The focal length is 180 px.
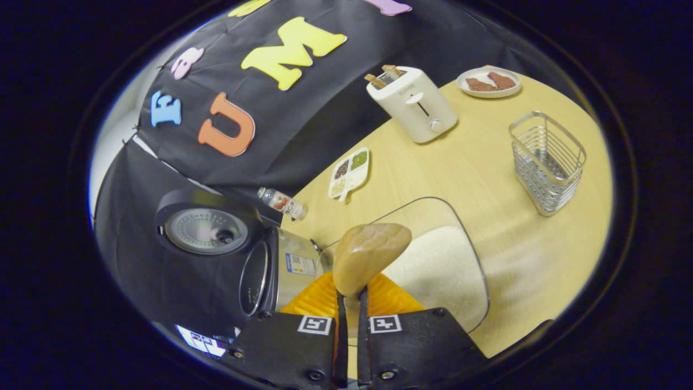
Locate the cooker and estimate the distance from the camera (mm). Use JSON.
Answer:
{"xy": [284, 270], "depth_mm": 243}

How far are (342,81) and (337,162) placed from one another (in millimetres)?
364

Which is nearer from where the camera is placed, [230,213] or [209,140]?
[230,213]

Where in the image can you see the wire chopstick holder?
(547, 163)

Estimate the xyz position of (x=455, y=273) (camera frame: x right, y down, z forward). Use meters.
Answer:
(0.146, 0.119, 0.180)

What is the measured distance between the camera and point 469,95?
30.7 cm

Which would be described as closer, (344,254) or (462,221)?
(344,254)

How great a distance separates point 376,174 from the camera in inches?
17.87

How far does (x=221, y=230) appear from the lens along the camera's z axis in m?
0.299

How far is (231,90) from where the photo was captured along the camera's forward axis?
1.663 feet

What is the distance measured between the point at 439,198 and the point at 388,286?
0.228 meters

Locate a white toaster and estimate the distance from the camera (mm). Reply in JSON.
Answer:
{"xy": [413, 102], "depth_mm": 266}

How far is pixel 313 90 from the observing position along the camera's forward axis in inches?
21.70

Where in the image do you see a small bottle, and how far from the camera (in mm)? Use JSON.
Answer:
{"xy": [282, 201], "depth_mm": 571}

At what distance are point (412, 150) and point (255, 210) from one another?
1.272 feet

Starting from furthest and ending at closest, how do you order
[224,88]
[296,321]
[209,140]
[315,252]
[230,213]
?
1. [209,140]
2. [224,88]
3. [315,252]
4. [230,213]
5. [296,321]

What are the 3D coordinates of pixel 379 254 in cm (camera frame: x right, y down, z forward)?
(1.5, 3.1, 7.5)

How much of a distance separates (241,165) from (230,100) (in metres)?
0.374

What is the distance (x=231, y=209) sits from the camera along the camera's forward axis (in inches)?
10.68

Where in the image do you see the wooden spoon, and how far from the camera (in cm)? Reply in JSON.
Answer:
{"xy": [371, 254], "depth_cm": 7.5}

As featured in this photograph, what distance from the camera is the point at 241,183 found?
32.48 inches

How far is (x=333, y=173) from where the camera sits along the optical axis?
615 millimetres
